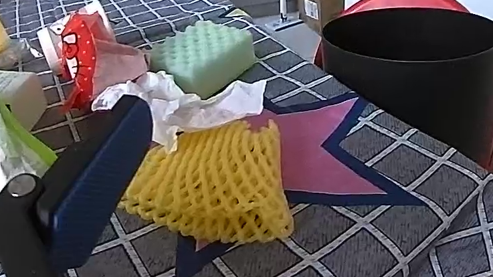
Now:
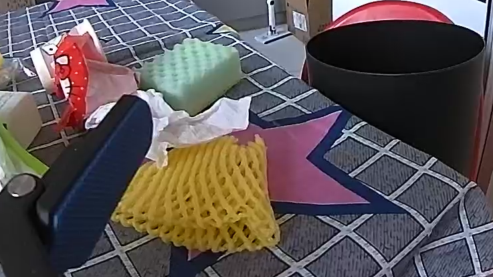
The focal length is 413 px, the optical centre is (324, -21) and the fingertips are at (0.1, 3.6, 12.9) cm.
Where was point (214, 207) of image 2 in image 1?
[225, 196]
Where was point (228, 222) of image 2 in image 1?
[239, 211]
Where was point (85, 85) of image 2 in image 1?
[92, 65]
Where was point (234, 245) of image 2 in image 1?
[244, 235]
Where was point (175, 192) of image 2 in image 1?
[184, 178]
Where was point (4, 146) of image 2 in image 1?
[5, 128]
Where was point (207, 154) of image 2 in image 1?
[218, 139]
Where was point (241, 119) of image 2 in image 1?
[255, 103]
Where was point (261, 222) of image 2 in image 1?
[274, 212]
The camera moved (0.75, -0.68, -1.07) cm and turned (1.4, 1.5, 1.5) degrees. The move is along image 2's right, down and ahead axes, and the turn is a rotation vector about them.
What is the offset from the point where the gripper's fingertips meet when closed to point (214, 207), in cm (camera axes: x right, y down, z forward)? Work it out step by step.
In image 1: (225, 196)
Lens distortion: too large to triangulate
Depth ≈ 22.0 cm
Right of the camera ≈ -6.8 cm
Down from the camera ≈ 14.1 cm
Offset = (right, down, depth) − fingertips = (-6.8, 14.1, 22.0) − (0.1, 3.6, 12.9) = (-6.9, 10.5, 9.1) cm
Between the fingers? no
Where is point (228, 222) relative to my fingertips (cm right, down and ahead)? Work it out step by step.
In image 1: (239, 211)
Lens distortion: too large to triangulate
Depth ≈ 21.1 cm
Right of the camera ≈ -5.7 cm
Down from the camera ≈ 14.5 cm
Offset = (right, down, depth) − fingertips = (-5.7, 14.5, 21.1) − (0.1, 3.6, 12.9) = (-5.8, 10.9, 8.2) cm
Between the fingers? no
